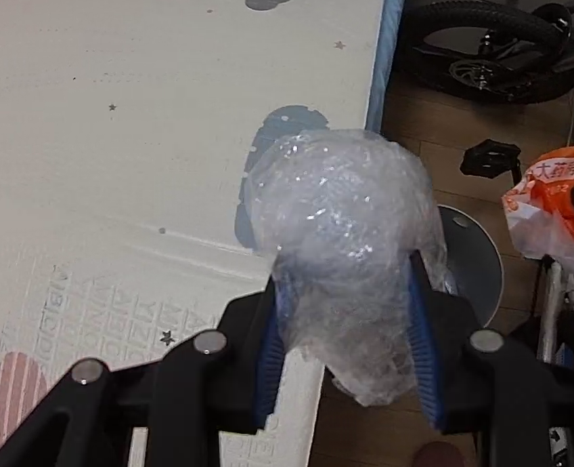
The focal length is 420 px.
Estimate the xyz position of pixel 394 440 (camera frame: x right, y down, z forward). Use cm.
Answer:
(19.9, 43.1, 75.7)

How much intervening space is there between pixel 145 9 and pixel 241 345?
54.0 cm

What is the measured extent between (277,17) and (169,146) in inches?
8.37

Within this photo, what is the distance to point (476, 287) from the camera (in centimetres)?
60.4

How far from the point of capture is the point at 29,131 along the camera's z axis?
0.430m

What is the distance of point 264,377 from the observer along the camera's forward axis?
0.271 ft

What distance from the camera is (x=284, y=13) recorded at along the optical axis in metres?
0.465

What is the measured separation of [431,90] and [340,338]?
3.328 feet

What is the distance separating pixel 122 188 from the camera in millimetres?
401

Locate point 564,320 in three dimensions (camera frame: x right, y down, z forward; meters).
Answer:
(0.437, 0.161, 0.556)

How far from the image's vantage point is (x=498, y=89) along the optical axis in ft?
2.461

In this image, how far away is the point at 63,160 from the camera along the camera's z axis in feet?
1.362

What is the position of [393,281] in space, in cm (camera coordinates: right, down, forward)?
(3.0, 1.4, 11.5)

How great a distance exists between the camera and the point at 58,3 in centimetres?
50.2

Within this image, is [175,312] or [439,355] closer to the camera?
[439,355]

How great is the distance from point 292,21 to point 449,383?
1.585 ft

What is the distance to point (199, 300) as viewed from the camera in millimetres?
364

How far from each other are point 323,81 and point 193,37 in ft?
0.580

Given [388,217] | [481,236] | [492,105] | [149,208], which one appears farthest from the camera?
[492,105]

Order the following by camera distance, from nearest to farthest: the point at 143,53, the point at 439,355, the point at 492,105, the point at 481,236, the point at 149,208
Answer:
1. the point at 439,355
2. the point at 149,208
3. the point at 143,53
4. the point at 481,236
5. the point at 492,105

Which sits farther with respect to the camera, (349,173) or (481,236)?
(481,236)

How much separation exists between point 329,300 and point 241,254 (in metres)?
0.261

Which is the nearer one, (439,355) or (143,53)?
(439,355)
